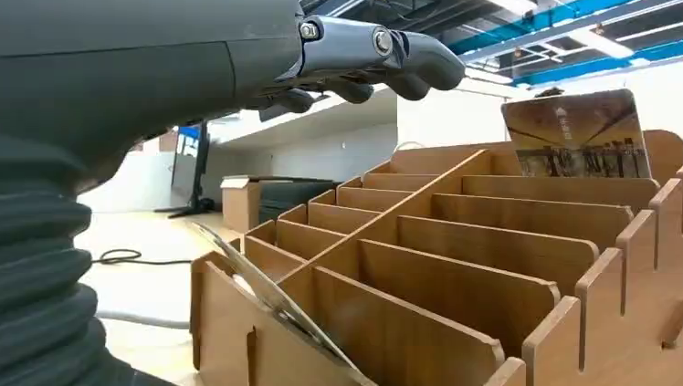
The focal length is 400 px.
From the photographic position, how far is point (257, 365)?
0.513 feet

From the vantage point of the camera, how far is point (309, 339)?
0.124 m

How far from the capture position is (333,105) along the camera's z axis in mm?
603

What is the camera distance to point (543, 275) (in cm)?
12.9

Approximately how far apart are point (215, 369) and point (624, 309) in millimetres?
186

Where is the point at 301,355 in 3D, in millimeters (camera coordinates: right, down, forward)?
(-12, 50, 123)

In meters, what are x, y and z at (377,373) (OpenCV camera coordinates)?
(0.012, 0.059, 0.129)

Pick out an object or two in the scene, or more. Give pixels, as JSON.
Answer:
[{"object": "grey ribbed cover", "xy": [22, 296]}, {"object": "card", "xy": [577, 134]}]

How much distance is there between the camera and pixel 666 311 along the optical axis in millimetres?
131

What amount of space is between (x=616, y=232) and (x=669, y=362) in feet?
0.168

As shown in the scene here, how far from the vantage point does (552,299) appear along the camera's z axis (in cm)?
10.4

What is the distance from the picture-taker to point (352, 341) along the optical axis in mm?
142

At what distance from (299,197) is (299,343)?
1.818ft

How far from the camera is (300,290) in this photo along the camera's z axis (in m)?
0.165
